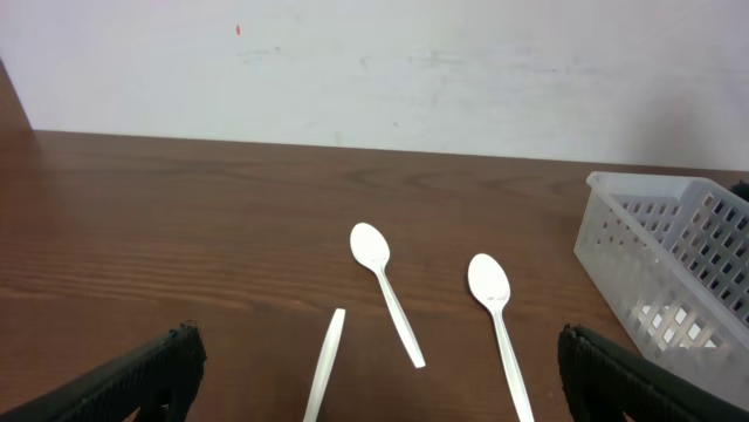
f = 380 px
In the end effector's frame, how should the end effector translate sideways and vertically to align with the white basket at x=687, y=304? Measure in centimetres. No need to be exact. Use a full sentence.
The sideways and vertical offset from the gripper's axis to the white basket at x=687, y=304 is 21 centimetres right and 9 centimetres down.

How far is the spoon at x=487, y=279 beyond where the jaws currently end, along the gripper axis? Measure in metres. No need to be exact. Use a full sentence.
The axial distance from the jaws to the spoon at x=487, y=279 is 0.22 metres.

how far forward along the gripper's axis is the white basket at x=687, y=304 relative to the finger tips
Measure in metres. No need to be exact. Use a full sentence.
In the pointing direction, the distance still to close between the jaws and the white basket at x=687, y=304 is 0.13 metres.

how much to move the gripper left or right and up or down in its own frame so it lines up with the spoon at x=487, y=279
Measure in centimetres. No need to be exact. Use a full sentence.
The sideways and vertical offset from the gripper's axis to the spoon at x=487, y=279 is 10 centimetres right and 14 centimetres down.

